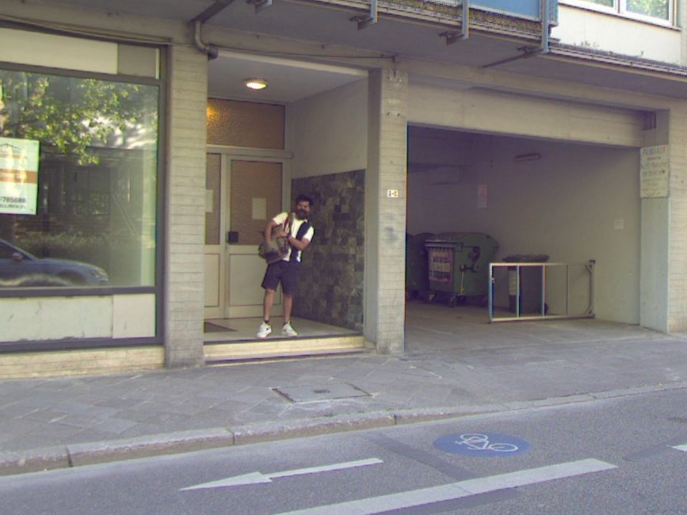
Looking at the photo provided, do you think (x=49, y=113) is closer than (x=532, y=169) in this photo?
Yes

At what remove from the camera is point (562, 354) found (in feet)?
31.3

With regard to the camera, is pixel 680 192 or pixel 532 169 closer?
pixel 680 192

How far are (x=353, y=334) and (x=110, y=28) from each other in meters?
4.39

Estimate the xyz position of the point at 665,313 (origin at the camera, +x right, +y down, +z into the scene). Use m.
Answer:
(5.03, 0.84, 12.08)

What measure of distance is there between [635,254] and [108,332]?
8460 millimetres

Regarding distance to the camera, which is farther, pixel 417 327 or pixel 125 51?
pixel 417 327

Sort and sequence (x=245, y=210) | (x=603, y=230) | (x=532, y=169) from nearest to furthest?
(x=245, y=210) < (x=603, y=230) < (x=532, y=169)

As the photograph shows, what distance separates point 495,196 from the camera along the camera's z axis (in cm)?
1578

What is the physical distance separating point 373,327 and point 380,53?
3.21 metres

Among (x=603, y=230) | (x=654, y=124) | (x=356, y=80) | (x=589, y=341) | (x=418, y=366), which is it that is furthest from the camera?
(x=603, y=230)

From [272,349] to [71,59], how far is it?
3.73m

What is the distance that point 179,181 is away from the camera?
8307 mm

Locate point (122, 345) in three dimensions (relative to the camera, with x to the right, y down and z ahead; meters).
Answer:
(-2.29, 0.87, 8.20)

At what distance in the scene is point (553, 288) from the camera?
1438 centimetres

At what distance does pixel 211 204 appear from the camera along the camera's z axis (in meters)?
11.1

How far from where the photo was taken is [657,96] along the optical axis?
11.8m

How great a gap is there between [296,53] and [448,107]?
8.51ft

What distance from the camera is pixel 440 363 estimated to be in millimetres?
8955

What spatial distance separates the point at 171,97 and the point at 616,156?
7.98m

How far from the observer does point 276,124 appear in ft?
38.4

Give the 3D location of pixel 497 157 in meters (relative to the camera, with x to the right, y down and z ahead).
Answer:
(3.13, -1.96, 15.75)

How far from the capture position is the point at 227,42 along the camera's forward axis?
28.2 ft
